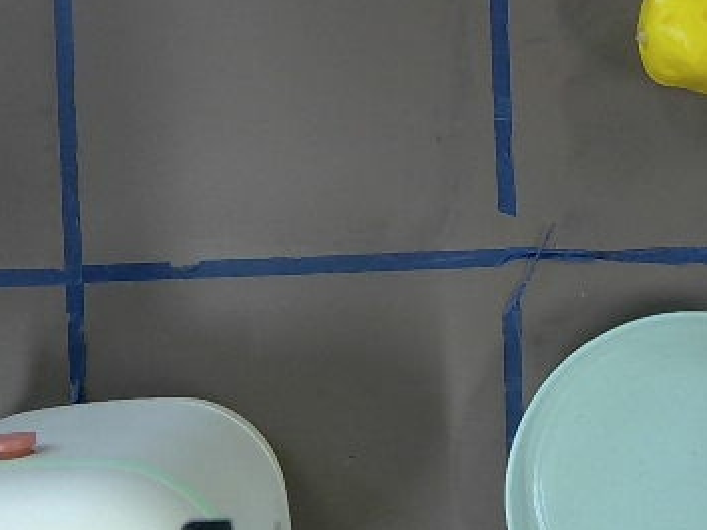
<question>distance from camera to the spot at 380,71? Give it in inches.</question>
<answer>~20.1in</answer>
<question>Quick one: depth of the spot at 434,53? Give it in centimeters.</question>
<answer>~50.6cm</answer>
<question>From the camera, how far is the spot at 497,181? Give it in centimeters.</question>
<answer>~51.0cm</answer>
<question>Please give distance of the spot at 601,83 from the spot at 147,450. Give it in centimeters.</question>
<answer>~29.9cm</answer>
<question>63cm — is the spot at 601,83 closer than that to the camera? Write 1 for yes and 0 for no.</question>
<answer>1</answer>
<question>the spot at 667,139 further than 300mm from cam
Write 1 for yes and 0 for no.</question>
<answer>1</answer>
